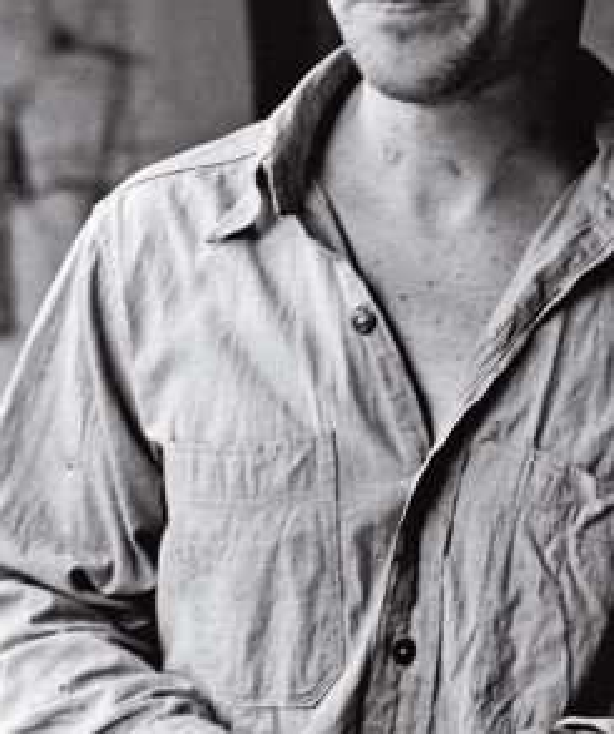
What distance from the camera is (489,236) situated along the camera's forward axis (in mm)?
1156

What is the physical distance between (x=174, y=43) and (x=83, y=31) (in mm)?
83

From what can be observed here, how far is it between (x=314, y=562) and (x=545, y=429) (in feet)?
0.49

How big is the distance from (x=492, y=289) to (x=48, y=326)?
0.27 m

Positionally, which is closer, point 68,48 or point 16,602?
point 16,602

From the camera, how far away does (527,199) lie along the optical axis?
1161 mm

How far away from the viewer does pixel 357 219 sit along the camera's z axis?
117 centimetres

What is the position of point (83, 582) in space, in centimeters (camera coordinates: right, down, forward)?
(-13, 13, 119)

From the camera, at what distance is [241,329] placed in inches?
45.5

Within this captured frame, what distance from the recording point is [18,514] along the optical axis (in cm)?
119

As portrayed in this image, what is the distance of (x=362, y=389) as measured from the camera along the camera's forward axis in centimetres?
113

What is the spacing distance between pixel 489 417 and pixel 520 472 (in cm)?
4

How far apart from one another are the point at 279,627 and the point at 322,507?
2.9 inches

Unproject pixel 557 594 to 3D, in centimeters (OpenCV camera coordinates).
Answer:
(14, 13, 112)

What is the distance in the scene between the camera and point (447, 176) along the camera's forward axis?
1153 mm

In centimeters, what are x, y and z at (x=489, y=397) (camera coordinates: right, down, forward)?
(10, 2, 112)

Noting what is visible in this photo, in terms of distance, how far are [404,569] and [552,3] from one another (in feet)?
1.09

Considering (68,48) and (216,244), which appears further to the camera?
(68,48)

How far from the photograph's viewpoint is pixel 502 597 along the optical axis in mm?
1117

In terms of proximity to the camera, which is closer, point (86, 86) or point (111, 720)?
point (111, 720)

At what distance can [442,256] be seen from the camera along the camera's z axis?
1.16 metres
